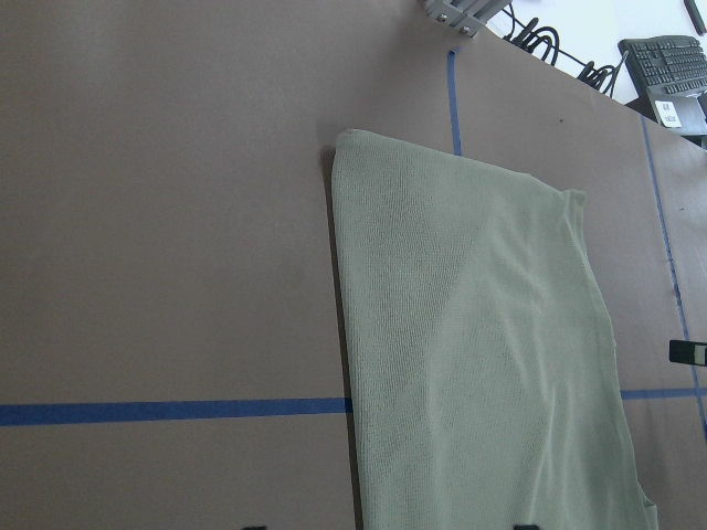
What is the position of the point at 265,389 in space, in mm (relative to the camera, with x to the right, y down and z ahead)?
(-56, 76, 324)

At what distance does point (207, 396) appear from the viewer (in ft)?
0.991

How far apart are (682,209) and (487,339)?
1.671 ft

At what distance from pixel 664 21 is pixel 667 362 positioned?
100.3cm

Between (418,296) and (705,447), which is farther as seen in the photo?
(705,447)

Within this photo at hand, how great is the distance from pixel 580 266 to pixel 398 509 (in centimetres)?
34.3

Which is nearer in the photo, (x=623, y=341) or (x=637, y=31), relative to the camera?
(x=623, y=341)

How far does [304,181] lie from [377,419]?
0.179m

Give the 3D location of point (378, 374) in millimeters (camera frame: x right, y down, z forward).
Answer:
(17, 77, 371)

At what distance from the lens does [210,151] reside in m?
0.343

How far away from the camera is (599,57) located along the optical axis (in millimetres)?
959

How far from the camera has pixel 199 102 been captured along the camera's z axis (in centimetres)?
34.8

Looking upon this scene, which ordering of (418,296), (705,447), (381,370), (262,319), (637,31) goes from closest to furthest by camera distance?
1. (262,319)
2. (381,370)
3. (418,296)
4. (705,447)
5. (637,31)

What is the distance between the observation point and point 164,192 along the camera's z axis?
0.318 metres

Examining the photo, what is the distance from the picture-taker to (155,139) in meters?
0.324

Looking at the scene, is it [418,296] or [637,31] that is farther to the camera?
[637,31]

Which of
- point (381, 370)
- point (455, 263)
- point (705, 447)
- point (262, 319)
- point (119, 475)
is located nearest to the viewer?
point (119, 475)

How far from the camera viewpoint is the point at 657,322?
0.634 m

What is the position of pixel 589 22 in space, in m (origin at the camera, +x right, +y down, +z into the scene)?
(0.448, -0.468, 0.976)

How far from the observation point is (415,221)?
43.5cm

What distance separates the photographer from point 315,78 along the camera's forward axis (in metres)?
0.413

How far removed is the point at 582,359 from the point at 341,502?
12.07 inches

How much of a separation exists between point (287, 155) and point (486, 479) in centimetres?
29.6
